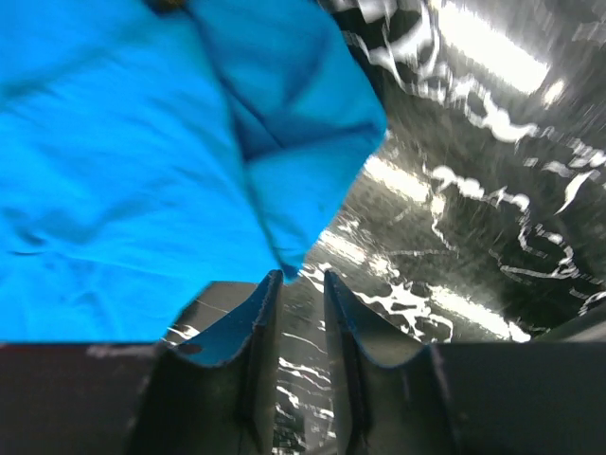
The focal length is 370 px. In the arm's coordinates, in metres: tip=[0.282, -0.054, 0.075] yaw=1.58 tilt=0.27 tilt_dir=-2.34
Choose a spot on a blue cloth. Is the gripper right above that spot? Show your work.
Blue cloth: at (184, 151)
Where the gripper would land: (321, 211)
Gap right in the picture ≈ -0.069 m
Gap up in the picture ≈ 0.027 m
Picture right, in the arm's axes = (cos(yaw), sin(yaw)) = (cos(1.58), sin(1.58)) = (-0.009, 1.000)
Picture up, in the arm's axes = (-sin(yaw), cos(yaw)) = (-1.000, -0.009)
Move = gap right × picture right + gap up × picture up = -0.069 × (-0.009, 1.000) + 0.027 × (-1.000, -0.009) = (-0.026, -0.069) m
Target = tip + move = (0.282, -0.054) + (-0.026, -0.069) = (0.256, -0.123) m
Length of the move = √((-0.026)² + (-0.069)²) = 0.074 m
Lined up (within 0.02 m)? 0.074 ≥ 0.02, so no
